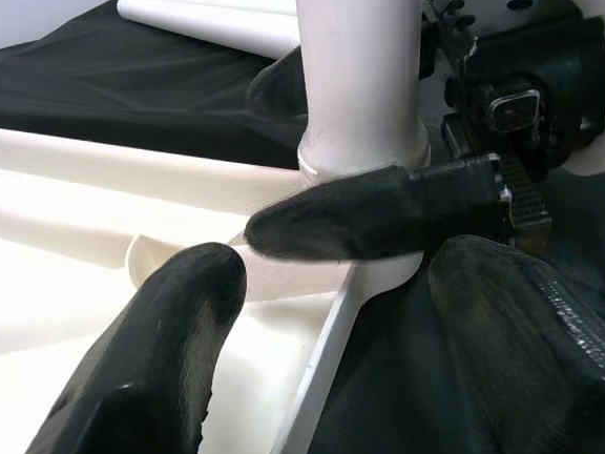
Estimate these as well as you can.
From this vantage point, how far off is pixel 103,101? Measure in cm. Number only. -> 32.3
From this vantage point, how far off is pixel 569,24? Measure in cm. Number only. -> 9.9
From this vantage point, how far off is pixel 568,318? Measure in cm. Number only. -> 6.1
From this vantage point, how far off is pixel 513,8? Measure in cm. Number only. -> 11.0
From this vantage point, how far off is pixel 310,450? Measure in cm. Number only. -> 13.1
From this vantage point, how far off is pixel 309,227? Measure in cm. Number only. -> 11.3
